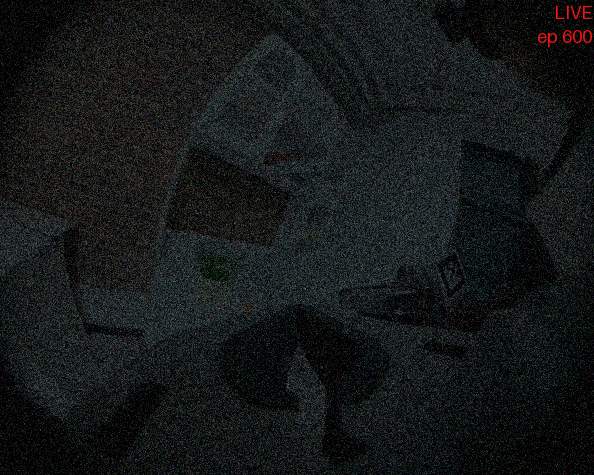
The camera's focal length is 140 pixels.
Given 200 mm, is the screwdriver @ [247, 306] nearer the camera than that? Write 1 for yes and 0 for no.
0
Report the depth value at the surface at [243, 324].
67 mm.
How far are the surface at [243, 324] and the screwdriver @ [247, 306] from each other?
431 mm.
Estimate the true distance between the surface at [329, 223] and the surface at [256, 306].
812 mm.
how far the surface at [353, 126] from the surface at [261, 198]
1455 mm.
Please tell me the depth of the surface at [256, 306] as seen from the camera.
462 mm.
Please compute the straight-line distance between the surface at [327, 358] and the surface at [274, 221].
1061 mm.
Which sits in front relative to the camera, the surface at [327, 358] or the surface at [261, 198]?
The surface at [327, 358].
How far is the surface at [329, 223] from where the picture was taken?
1075 mm.
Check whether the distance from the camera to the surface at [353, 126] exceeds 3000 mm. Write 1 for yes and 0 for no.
0
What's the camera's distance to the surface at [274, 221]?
1093 mm.
